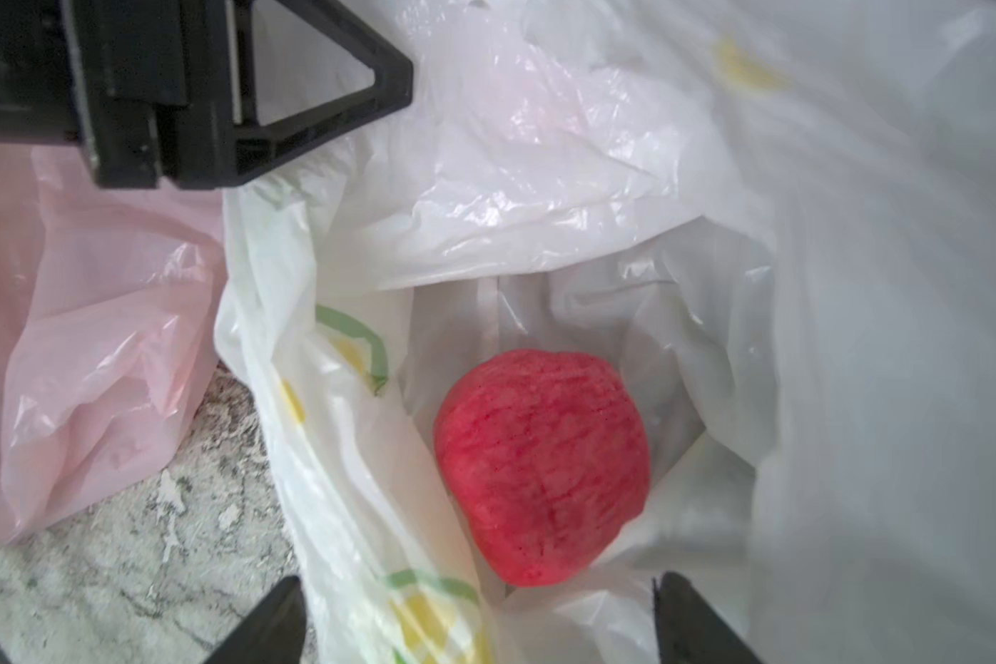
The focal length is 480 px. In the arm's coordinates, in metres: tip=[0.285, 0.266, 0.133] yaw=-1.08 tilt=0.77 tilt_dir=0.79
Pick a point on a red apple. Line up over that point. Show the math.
Red apple: at (544, 467)
Going straight down, the gripper lands at: (534, 559)
Error right in the image ≈ 0.006 m
Error up in the image ≈ 0.025 m
Image right, in the arm's axes = (cos(yaw), sin(yaw)) = (cos(-1.08), sin(-1.08)) = (0.471, -0.882)
Image up, in the arm's axes = (-sin(yaw), cos(yaw)) = (0.882, 0.471)
Move = error right × image right + error up × image up = 0.006 × (0.471, -0.882) + 0.025 × (0.882, 0.471) = (0.025, 0.006) m
Target = tip + move = (0.285, 0.266) + (0.025, 0.006) = (0.310, 0.272) m
Length of the move = √(0.025² + 0.006²) = 0.026 m
Lined up already (within 0.02 m)? 0.026 ≥ 0.02, so no
